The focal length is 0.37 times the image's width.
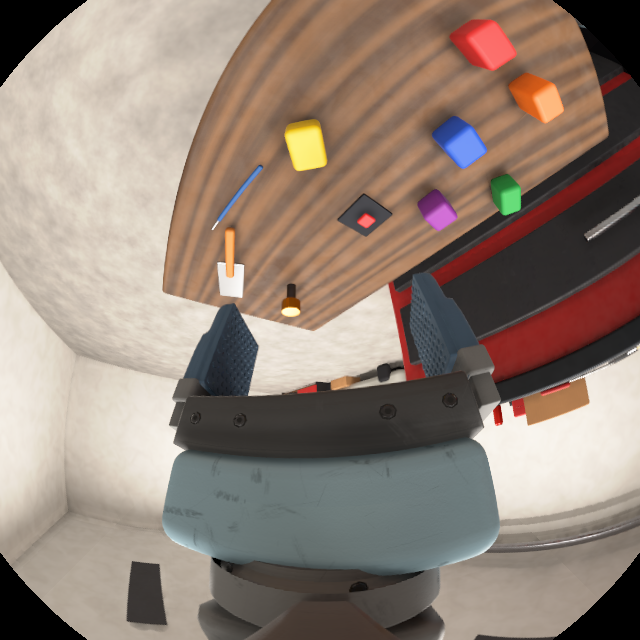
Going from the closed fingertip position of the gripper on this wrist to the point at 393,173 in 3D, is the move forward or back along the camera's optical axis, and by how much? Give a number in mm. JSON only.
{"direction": "forward", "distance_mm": 167}

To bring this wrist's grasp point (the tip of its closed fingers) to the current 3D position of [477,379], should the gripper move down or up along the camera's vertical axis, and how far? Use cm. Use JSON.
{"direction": "down", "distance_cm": 2.2}

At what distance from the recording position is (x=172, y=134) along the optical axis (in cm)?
76.3

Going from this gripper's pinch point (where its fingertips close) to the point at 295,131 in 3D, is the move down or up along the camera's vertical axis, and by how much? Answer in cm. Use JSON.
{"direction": "up", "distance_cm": 20.9}

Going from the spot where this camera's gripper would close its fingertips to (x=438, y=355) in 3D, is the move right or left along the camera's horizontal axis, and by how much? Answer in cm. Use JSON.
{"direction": "right", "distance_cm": 4.4}

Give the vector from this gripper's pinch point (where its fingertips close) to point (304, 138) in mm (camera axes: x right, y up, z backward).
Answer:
(-21, 203, -84)

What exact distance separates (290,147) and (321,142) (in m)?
0.037

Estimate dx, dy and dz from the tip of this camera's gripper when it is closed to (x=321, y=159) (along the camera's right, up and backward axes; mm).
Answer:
(-2, 191, -111)

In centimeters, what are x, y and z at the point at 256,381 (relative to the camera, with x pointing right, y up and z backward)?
(-150.6, -145.8, -539.1)

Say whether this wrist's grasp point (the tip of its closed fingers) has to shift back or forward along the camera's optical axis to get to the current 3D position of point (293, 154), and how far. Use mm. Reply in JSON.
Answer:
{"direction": "forward", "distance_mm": 103}

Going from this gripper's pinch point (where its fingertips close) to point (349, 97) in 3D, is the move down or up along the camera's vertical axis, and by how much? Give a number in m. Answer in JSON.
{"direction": "up", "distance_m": 0.264}

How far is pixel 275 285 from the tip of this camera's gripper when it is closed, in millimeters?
439

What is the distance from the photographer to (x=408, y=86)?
17.4cm

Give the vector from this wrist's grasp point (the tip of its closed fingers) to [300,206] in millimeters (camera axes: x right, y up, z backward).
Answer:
(-35, 180, -223)

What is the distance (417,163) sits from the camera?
27.8 centimetres

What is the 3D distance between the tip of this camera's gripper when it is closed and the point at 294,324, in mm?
615

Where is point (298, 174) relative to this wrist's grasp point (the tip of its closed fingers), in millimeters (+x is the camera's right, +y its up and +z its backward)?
(-35, 208, -169)

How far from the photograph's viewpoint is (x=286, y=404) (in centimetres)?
6.7

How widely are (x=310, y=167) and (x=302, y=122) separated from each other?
6.1 cm

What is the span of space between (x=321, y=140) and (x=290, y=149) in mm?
38
